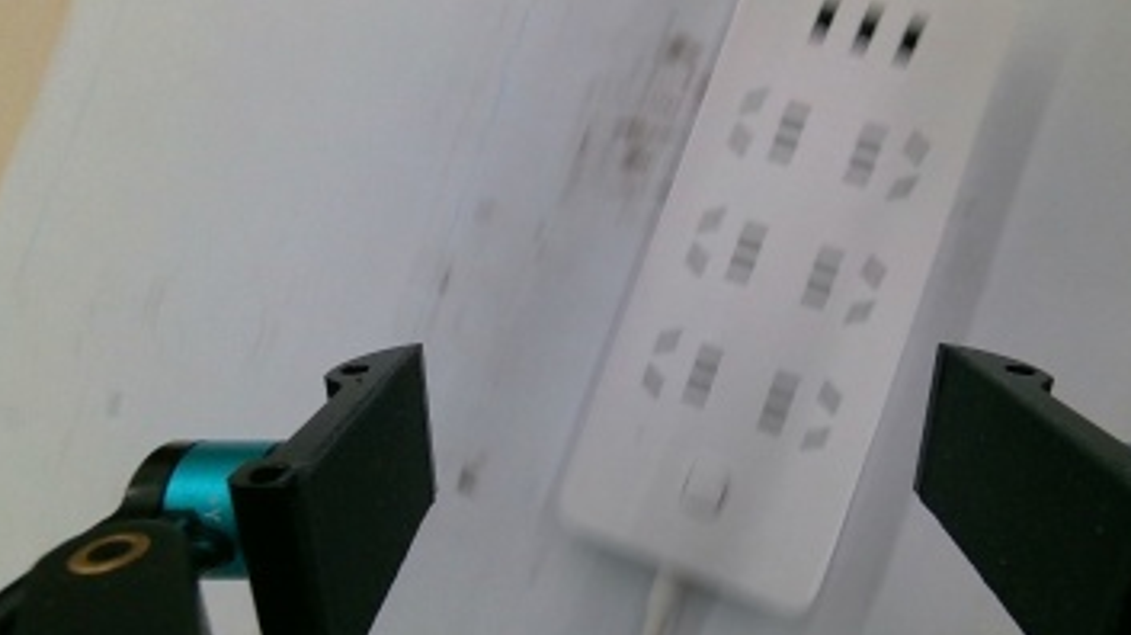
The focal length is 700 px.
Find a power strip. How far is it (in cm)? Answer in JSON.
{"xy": [741, 392], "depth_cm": 22.1}
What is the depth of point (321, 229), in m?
0.278
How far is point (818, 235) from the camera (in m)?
0.223
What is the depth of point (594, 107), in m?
0.267
